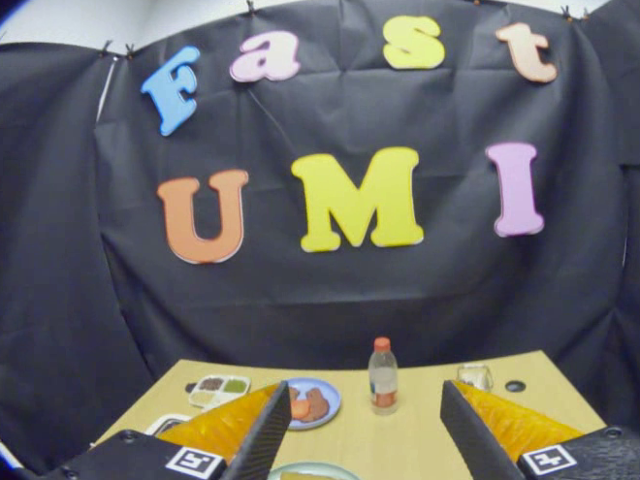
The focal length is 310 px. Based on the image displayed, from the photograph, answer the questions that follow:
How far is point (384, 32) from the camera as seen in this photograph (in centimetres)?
75.4

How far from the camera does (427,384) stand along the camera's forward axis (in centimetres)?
69.2

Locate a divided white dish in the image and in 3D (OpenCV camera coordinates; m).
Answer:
(219, 390), at (-0.286, 0.449, 0.713)

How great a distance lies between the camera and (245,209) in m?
0.914

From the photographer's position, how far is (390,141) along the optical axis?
2.672ft

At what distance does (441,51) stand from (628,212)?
0.844m

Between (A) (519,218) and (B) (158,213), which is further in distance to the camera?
(B) (158,213)

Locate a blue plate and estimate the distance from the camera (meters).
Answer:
[335, 408], 0.617 meters

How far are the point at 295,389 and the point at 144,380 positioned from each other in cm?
70.0

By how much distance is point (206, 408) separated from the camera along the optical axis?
625mm

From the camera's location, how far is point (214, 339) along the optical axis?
3.168 ft

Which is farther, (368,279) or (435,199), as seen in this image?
(368,279)

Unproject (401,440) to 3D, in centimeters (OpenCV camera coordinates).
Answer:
(14.8, 47.2, 49.5)

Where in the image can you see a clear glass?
[474,375]

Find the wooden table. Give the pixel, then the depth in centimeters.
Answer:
(408, 478), 37.8 centimeters

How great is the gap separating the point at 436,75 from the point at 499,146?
12.26 inches

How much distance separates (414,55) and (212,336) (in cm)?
121.0

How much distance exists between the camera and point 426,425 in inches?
20.94

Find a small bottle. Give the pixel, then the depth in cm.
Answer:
[383, 376], 55.9 cm

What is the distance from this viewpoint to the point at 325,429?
22.39 inches

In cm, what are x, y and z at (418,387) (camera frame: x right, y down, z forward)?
(23.9, 43.4, 68.7)
